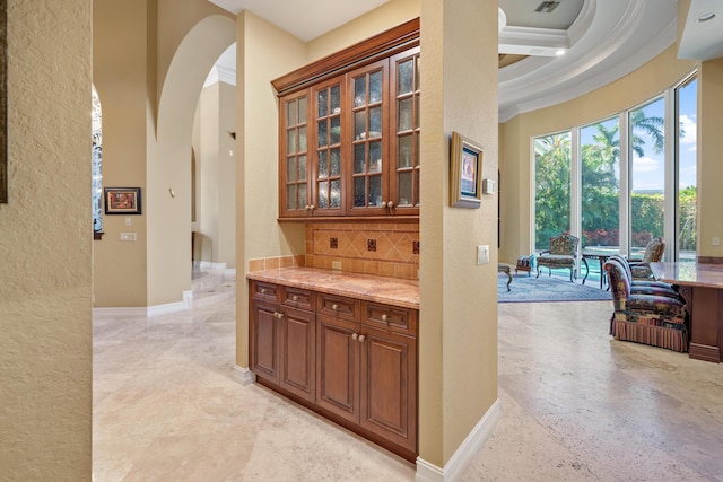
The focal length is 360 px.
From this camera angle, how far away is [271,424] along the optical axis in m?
2.35

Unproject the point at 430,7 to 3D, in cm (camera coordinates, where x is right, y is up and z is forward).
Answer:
(33, 111, 172)

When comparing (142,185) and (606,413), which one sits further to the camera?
(142,185)

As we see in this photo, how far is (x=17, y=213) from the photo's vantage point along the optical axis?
82 centimetres

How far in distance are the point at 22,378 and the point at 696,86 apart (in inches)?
290

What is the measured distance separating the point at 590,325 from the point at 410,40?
426 centimetres

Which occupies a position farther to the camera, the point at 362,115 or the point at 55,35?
the point at 362,115

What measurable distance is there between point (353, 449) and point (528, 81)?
839cm

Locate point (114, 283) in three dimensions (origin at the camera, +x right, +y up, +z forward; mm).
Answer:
(-3394, -590, 4961)

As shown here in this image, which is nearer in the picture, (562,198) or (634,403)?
(634,403)

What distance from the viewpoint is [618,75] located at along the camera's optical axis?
6711 millimetres

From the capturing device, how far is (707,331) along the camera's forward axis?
3520 mm

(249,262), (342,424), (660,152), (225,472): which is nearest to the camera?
(225,472)

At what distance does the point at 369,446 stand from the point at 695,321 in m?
3.59

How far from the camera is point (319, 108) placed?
111 inches

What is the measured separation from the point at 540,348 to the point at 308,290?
2.77m

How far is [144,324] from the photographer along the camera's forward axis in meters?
4.68

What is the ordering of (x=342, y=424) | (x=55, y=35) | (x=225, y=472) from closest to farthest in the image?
1. (x=55, y=35)
2. (x=225, y=472)
3. (x=342, y=424)

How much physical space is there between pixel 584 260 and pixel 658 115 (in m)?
3.00

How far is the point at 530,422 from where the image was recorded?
2.40m

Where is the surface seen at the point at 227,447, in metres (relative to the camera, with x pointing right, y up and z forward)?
(-0.78, -1.21, 2.12)

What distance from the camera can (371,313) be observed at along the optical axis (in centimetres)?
206

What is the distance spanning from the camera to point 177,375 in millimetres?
3137
